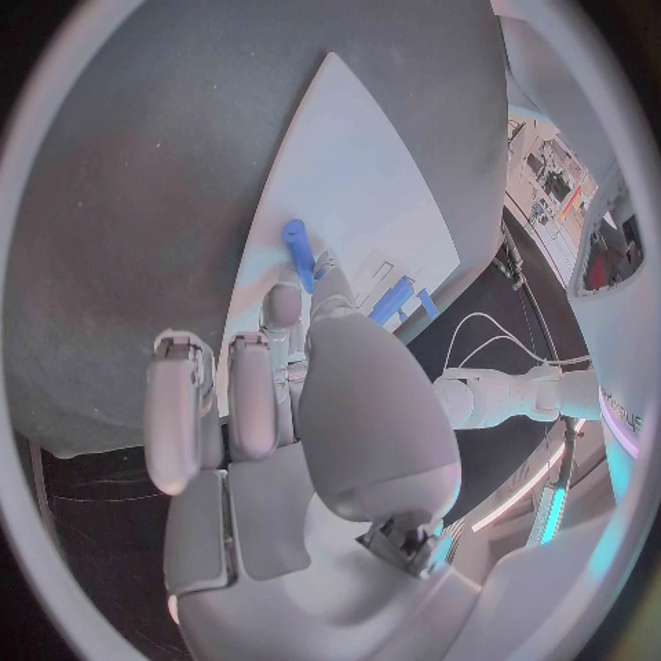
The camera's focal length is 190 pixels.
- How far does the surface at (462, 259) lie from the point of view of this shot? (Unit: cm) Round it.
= 30
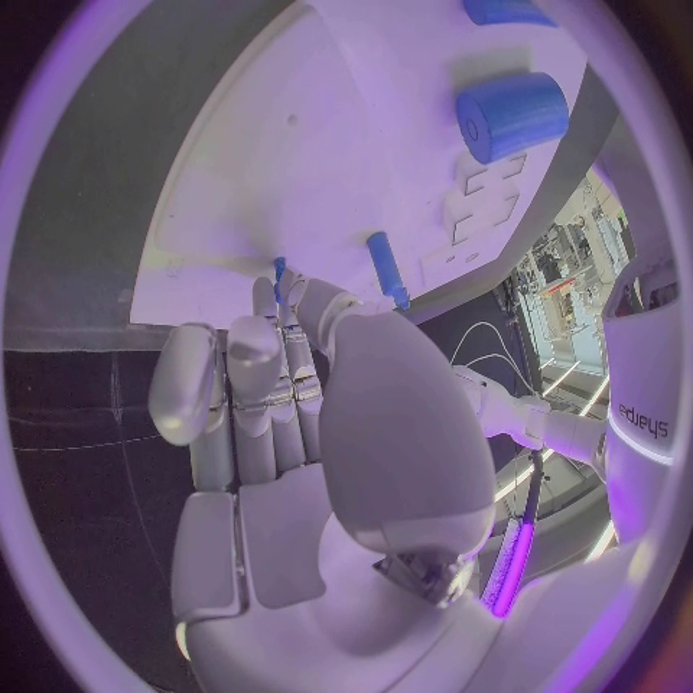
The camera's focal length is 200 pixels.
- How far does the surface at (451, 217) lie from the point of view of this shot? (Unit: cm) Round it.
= 13
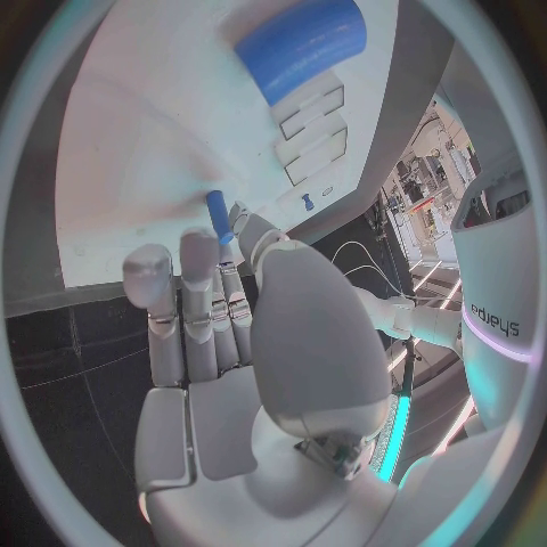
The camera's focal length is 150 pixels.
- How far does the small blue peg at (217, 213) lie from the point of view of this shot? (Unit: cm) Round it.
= 13
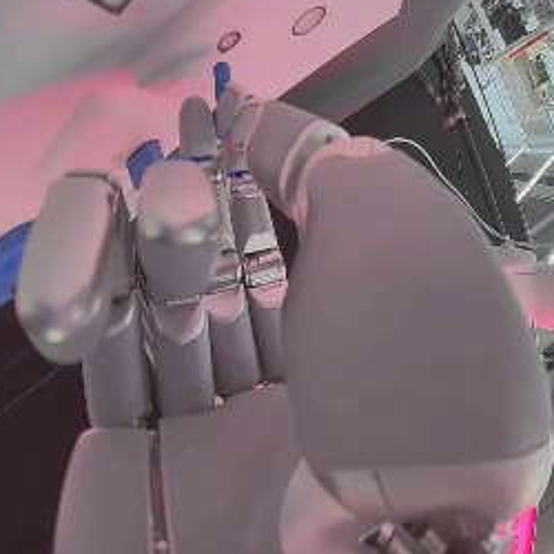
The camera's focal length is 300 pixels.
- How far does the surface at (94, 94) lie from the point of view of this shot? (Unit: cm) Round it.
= 10
